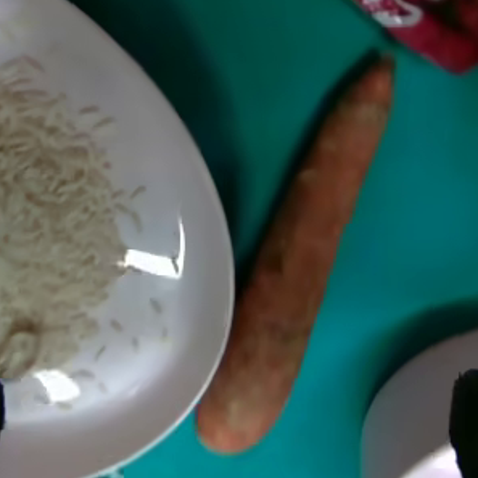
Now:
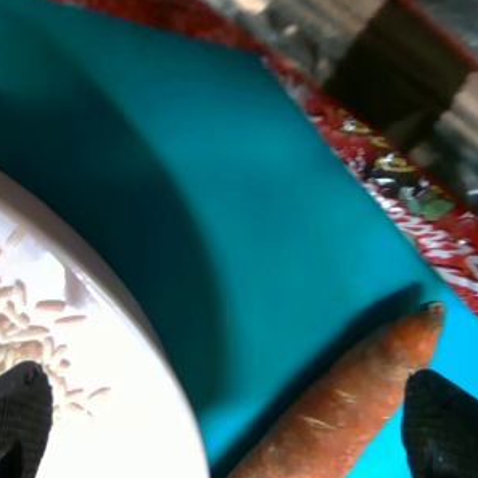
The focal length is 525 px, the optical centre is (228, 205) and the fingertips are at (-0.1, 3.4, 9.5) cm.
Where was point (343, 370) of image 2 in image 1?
[326, 130]
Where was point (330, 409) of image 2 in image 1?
[319, 159]
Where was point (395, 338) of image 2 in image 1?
[359, 90]
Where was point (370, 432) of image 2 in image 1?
[352, 170]
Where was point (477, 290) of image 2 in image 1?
[409, 24]
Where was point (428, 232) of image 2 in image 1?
out of view
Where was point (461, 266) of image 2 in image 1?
[390, 4]
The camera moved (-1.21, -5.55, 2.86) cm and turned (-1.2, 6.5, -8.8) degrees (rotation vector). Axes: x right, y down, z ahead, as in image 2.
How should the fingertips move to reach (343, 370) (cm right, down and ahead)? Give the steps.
Match in image 1: (326, 130)
Lens distortion: small
Without the rotation = (326, 130) rotated by (1.2, -6.5, 8.8) degrees = (277, 131)
Disparity in y = 131 - 370 = -239 px
Pixels from centre = 131 - 205 = -74 px
Depth = (focal length · move down - pixels from centre · move ahead) / disparity = (525 · (-5.55) - (-74) · 2.86) / (-239) = (-2913.75 - (-211.64)) / (-239) = -2702.11 / (-239) = 11.3 cm
Right of the camera = (x - centre x) · depth / focal length = (343 - 228) · 11.3 / 525 = 2.5 cm
Down from the camera = (y - centre y) · depth / focal length = (370 - 205) · 11.3 / 525 = 3.6 cm
Offset = (right, down, depth) - fingertips = (2.5, 3.6, 11.3) - (-0.1, 3.4, 9.5) = (2.6, 0.2, 1.8) cm
Would closing now pinch that exact spot? no
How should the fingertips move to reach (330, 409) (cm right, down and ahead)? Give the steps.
Match in image 1: (319, 159)
Lens distortion: small
Without the rotation = (319, 159) rotated by (1.2, -6.5, 8.8) degrees = (266, 158)
Disparity in y = 158 - 409 = -251 px
Pixels from centre = 158 - 205 = -47 px
Depth = (focal length · move down - pixels from centre · move ahead) / disparity = (525 · (-5.55) - (-47) · 2.86) / (-251) = (-2913.75 - (-134.42)) / (-251) = -2779.33 / (-251) = 11.1 cm
Right of the camera = (x - centre x) · depth / focal length = (330 - 228) · 11.1 / 525 = 2.2 cm
Down from the camera = (y - centre y) · depth / focal length = (409 - 205) · 11.1 / 525 = 4.3 cm
Offset = (right, down, depth) - fingertips = (2.2, 4.3, 11.1) - (-0.1, 3.4, 9.5) = (2.3, 0.9, 1.6) cm
Would closing now pinch that exact spot? maybe
